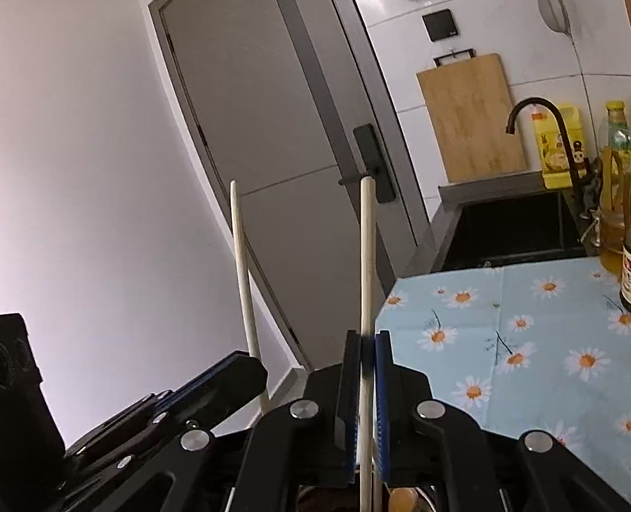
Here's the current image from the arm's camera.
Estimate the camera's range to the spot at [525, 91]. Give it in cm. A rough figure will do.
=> 78 cm
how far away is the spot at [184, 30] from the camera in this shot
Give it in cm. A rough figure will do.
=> 124 cm
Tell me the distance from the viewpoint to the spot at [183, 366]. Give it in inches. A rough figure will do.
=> 56 in
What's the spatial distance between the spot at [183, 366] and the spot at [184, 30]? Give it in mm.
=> 1483 mm
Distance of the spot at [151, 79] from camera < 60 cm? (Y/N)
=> N
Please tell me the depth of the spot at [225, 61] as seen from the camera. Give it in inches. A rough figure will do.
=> 49 in
